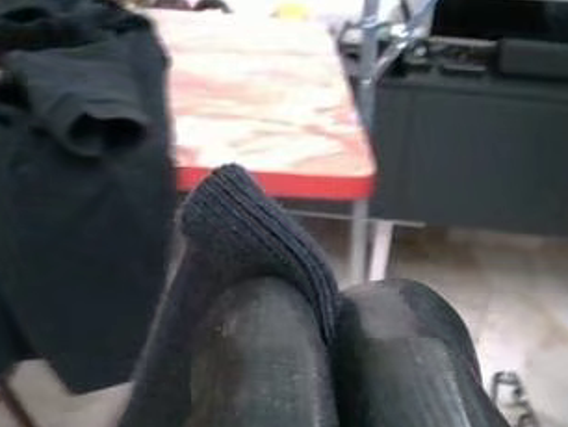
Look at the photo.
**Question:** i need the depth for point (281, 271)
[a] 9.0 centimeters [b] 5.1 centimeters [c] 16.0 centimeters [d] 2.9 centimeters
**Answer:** a

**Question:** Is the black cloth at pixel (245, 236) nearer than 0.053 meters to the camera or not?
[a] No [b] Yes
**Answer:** a

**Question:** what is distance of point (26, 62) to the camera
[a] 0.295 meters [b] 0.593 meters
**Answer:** b

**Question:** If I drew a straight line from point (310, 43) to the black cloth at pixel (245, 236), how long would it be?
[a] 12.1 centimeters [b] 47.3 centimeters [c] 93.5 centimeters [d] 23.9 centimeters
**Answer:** c

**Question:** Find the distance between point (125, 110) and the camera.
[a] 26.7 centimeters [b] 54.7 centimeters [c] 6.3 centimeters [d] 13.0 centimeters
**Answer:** b

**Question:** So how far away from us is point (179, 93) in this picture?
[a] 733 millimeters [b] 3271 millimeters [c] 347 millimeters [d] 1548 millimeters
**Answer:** a

